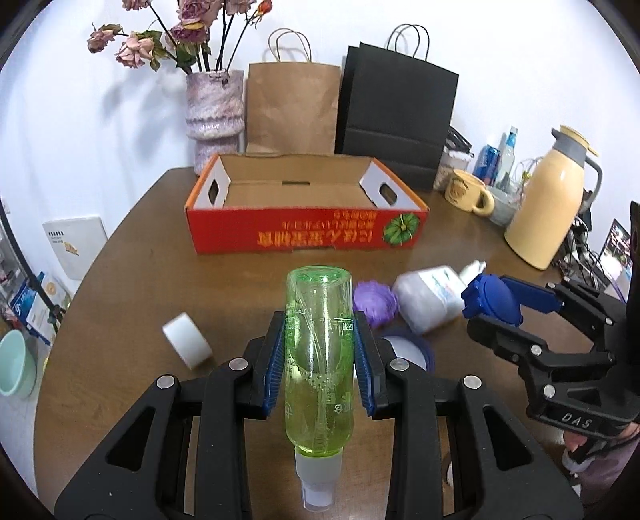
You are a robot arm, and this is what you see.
depth of the mug at [468, 196] relative to the open red cardboard box at [303, 236], how much more
Give it in centimeters. Roughly is fine.
=> around 19 centimeters
Farther one, the vase at [215, 116] or the blue-rimmed lid at [407, 352]?
=> the vase
Is the white tape roll at [187, 346] nearer to the point the photo was taken from than the purple lid at [376, 306]? (Y/N)
=> Y
Need depth of the point at [285, 450] from the camera. Give it in centimeters. Roughly is fine.
=> around 14 centimeters
How far is the white jar at [428, 298] from where the picture was taken? Give it in centimeters. Roughly is fine.
=> around 23 centimeters
Range to the point at [369, 380]? Give it in centimeters. Roughly is fine.
=> around 7 centimeters
